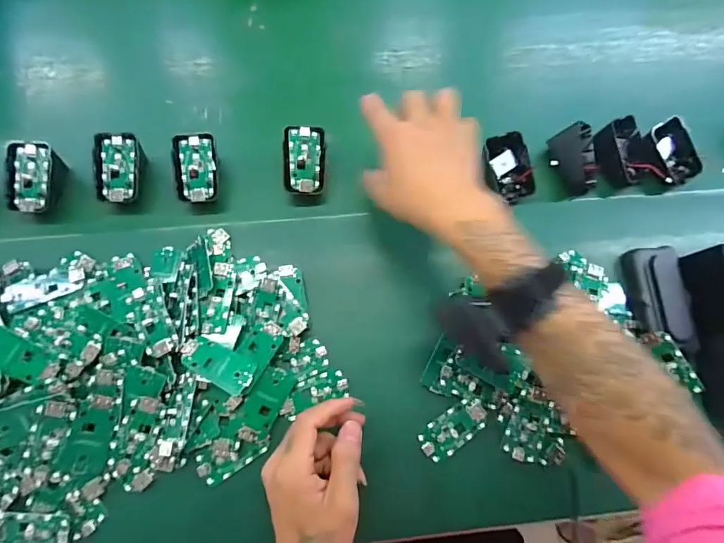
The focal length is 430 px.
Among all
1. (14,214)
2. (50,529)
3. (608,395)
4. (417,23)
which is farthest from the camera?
(417,23)

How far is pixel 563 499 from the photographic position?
36.7cm

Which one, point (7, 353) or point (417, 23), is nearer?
point (7, 353)

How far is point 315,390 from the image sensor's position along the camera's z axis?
0.387 m

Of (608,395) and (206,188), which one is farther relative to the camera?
(206,188)

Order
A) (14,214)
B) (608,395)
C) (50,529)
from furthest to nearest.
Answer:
(14,214) → (50,529) → (608,395)

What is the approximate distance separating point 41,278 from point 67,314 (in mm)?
50

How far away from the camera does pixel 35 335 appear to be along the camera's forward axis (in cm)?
36.1

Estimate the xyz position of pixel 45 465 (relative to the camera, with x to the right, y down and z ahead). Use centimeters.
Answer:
(-25.4, 15.6, 34.5)

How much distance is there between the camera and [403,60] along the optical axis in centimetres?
93.3

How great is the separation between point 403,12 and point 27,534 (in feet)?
3.204

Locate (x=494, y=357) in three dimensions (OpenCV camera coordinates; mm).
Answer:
(123, 80, 398)

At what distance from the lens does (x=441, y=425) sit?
0.383m

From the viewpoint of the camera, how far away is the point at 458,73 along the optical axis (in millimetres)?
929

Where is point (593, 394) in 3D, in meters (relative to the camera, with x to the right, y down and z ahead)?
(0.154, 0.082, 0.287)

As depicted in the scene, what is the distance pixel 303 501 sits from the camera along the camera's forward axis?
0.997ft

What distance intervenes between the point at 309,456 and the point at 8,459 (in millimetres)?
255

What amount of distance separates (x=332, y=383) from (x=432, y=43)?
803 mm

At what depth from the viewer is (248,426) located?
364mm

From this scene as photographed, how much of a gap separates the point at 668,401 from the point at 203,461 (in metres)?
0.352

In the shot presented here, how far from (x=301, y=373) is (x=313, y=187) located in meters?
0.184

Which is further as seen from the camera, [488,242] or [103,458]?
[103,458]

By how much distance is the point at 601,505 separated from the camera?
0.358 meters
